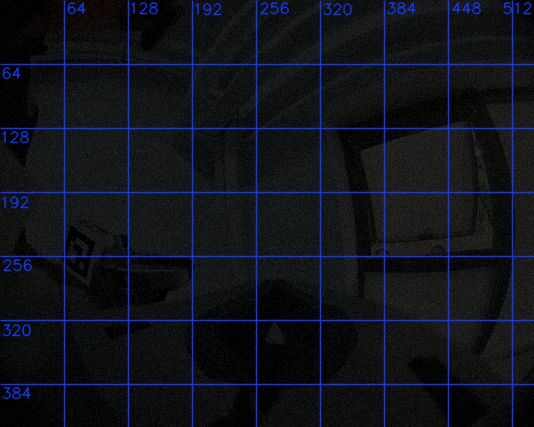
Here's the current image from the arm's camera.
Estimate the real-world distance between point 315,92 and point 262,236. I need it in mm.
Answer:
Approximately 1018 mm
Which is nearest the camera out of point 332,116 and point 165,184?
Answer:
Point 332,116
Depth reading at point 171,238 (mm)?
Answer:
Approximately 1057 mm
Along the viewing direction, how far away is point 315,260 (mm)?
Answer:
Approximately 731 mm
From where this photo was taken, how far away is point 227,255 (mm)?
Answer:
Approximately 1001 mm
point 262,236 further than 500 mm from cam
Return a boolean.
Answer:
True
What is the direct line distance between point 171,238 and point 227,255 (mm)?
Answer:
Approximately 524 mm
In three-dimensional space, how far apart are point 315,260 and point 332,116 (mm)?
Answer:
Approximately 839 mm
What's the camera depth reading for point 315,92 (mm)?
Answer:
Approximately 647 mm
